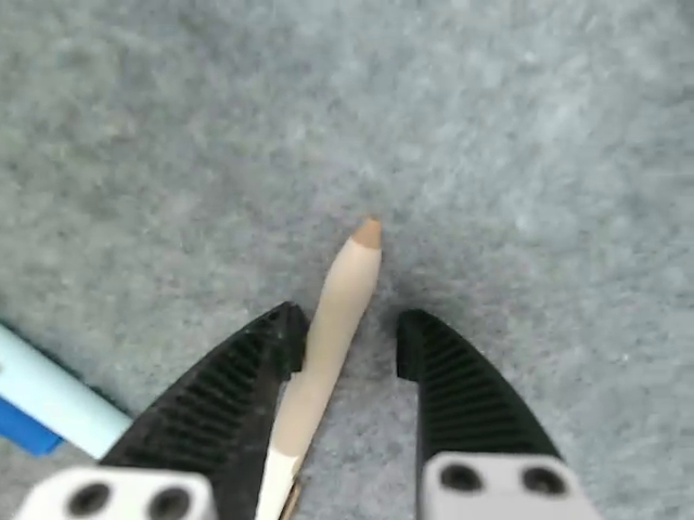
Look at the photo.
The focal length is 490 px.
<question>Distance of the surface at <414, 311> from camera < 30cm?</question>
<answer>Yes</answer>
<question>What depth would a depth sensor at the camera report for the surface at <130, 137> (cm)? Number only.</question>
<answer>12.4</answer>
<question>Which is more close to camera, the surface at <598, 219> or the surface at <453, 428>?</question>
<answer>surface at <453, 428></answer>
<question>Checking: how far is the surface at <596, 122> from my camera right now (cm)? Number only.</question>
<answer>11.6</answer>
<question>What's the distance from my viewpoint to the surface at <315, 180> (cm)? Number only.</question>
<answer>12.6</answer>
